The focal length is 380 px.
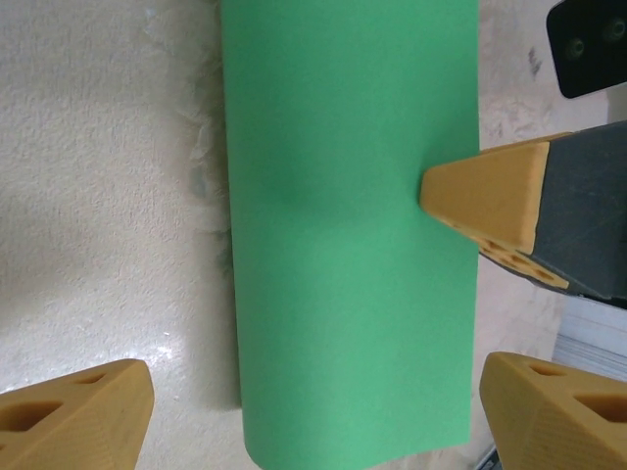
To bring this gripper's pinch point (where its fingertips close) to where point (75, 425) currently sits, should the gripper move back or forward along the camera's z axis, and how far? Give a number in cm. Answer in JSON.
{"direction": "back", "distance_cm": 2.7}

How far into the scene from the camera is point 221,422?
0.537ft

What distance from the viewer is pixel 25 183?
0.100 m

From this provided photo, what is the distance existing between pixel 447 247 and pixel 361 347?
1.92 inches

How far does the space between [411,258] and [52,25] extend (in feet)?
0.420

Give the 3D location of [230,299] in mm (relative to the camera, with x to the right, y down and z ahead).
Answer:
(-32, 27, 154)

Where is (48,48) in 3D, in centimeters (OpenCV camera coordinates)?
(-6.7, -4.7, 9.7)

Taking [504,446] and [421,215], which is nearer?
[504,446]

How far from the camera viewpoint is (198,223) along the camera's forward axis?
0.449 ft

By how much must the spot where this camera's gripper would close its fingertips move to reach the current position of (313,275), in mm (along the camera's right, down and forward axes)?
(1, -20, 35)

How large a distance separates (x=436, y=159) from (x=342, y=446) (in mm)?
112

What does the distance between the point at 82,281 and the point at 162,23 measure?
0.082 metres

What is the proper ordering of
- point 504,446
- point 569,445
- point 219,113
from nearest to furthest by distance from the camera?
point 569,445, point 504,446, point 219,113

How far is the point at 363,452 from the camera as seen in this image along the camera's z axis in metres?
0.145

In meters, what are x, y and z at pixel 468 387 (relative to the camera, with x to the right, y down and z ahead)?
(0.065, 0.063, 0.155)

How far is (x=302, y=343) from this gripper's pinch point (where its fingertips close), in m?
0.041

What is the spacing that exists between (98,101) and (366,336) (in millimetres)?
114

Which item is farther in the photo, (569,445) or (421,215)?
(421,215)

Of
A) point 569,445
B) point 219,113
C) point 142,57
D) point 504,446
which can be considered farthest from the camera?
point 219,113

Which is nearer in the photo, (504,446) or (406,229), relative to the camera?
(504,446)

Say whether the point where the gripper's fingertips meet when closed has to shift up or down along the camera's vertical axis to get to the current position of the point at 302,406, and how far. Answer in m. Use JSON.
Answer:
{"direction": "down", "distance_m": 0.029}

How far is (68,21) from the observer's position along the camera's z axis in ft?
0.324

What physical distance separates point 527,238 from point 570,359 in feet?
2.232

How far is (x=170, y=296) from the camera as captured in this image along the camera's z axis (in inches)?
5.33

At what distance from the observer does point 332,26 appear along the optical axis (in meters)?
0.116

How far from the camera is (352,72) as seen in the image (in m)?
0.120

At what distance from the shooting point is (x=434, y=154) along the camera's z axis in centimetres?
13.8
